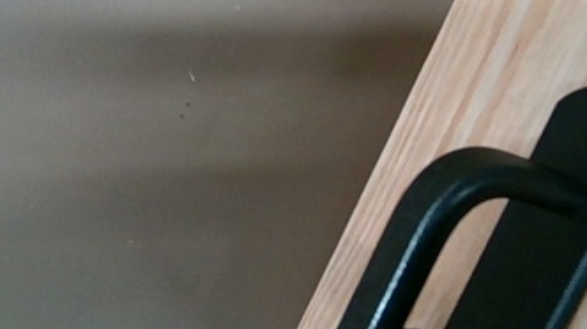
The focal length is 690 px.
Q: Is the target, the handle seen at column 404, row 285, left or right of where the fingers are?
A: right
